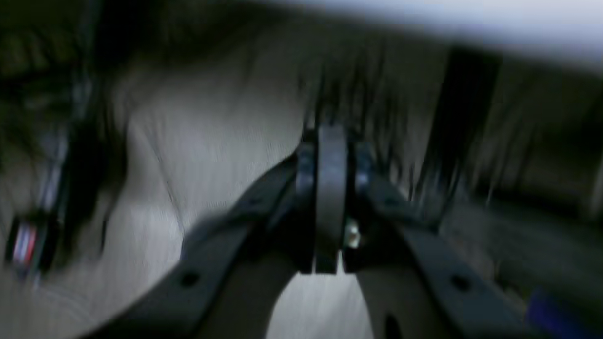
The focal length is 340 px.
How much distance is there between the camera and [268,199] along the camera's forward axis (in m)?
0.09

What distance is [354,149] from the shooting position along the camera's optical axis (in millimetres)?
98

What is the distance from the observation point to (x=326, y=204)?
0.305 feet

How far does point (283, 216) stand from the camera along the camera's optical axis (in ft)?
0.28

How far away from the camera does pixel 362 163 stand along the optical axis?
9.6 cm

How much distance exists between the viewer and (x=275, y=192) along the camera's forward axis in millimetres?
90

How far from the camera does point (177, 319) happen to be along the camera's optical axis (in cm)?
5.5

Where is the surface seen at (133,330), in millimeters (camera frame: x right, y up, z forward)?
(-26, -25, 54)

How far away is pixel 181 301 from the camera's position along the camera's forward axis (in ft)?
0.19

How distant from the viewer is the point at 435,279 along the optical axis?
2.41 inches

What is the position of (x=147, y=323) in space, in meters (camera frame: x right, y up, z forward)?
(-0.024, -0.024, 0.055)
